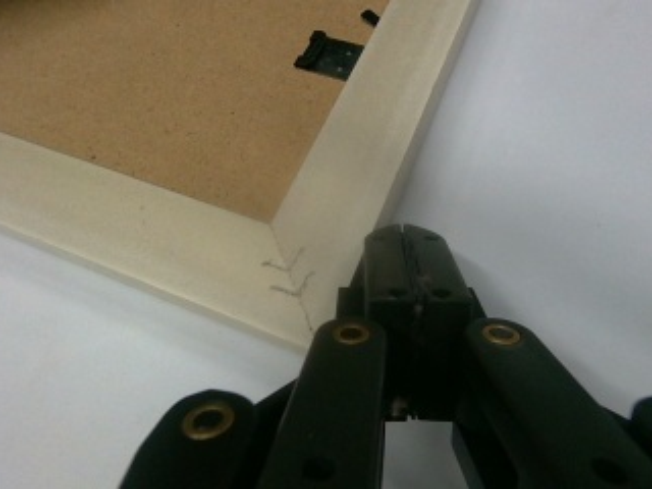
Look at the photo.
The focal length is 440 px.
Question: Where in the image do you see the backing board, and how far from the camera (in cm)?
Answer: (x=194, y=102), 17.2 cm

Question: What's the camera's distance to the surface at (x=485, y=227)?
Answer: Roughly 13.6 cm from the viewpoint.

